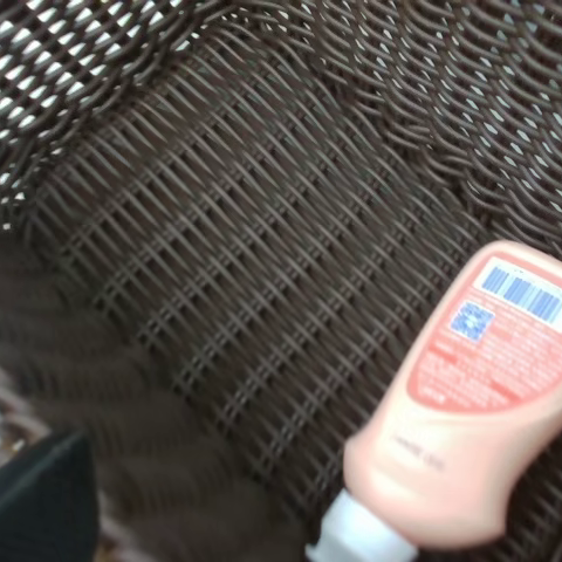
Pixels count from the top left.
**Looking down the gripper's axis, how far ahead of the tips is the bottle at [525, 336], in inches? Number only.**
3.8

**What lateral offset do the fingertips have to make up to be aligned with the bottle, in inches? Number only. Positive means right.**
2.1

